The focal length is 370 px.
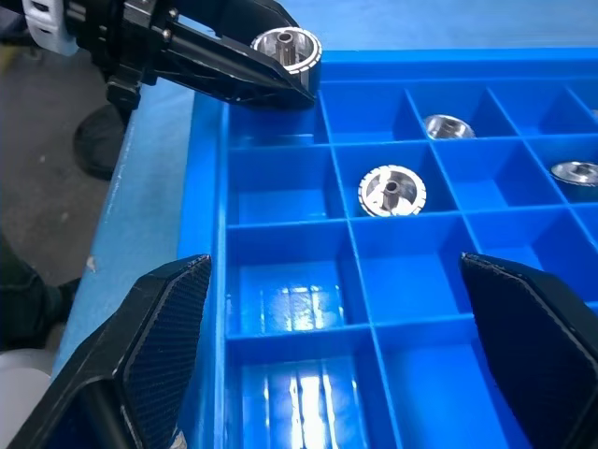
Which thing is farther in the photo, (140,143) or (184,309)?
(140,143)

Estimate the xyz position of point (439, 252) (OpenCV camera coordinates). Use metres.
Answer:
(0.080, 0.015, 0.199)

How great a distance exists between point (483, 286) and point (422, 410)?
9.4cm

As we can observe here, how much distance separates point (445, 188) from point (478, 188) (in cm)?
5.5

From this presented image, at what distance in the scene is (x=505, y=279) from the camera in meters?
0.081

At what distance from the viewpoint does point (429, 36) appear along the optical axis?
14.45 inches

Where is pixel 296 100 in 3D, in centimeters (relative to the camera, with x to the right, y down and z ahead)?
(0.3, -6.0, 17.9)

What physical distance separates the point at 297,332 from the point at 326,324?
0.142ft

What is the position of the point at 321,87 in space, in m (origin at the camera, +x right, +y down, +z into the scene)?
(0.018, -0.083, 0.223)

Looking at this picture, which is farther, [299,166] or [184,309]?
[299,166]

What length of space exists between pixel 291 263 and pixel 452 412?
0.326ft

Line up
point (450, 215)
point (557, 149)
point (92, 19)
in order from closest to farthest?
1. point (92, 19)
2. point (450, 215)
3. point (557, 149)

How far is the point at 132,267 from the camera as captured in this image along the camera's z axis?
7.97 inches

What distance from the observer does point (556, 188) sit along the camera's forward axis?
0.622 ft

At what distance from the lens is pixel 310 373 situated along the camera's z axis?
0.164 metres

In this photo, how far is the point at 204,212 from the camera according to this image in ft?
0.508

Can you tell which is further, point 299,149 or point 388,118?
point 388,118

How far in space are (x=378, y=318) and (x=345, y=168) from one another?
84mm

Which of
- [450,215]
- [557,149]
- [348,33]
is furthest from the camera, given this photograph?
[348,33]

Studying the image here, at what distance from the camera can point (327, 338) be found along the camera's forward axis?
0.479ft

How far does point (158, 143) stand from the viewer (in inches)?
10.11

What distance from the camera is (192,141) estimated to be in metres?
0.177

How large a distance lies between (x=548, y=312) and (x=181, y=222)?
12.6 cm
